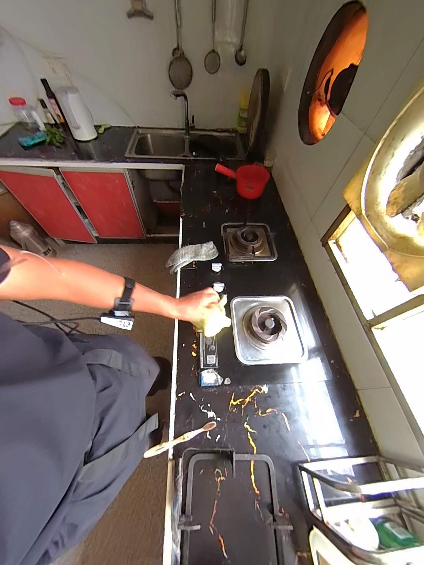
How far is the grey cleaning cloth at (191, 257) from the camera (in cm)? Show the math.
Opposite edges: (165, 265), (216, 247)
Physical size parallel to the image plane: about 21.9 cm
Size in the image = sqrt((216 - 165)^2 + (265 - 247)^2) = 54 px
Focal length: about 190 px
Depth = focal length * physical size / size in the image = 190 * 21.9 / 54 = 77.1 cm
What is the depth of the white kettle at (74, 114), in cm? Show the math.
Opposite edges: (65, 86), (88, 141)
Physical size parallel to the image plane: about 37.8 cm
Size in the image = sqrt((88 - 65)^2 + (141 - 86)^2) = 60 px
Depth = focal length * physical size / size in the image = 190 * 37.8 / 60 = 119.7 cm
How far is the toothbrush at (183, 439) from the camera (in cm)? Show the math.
Opposite edges: (143, 456), (216, 422)
Physical size parallel to the image plane: about 20.3 cm
Size in the image = sqrt((216 - 143)^2 + (456 - 422)^2) = 81 px
Depth = focal length * physical size / size in the image = 190 * 20.3 / 81 = 47.6 cm
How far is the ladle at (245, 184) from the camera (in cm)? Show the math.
Opposite edges: (215, 171), (269, 172)
Physical size parallel to the image plane: about 28.7 cm
Size in the image = sqrt((269 - 215)^2 + (172 - 171)^2) = 54 px
Depth = focal length * physical size / size in the image = 190 * 28.7 / 54 = 101.0 cm
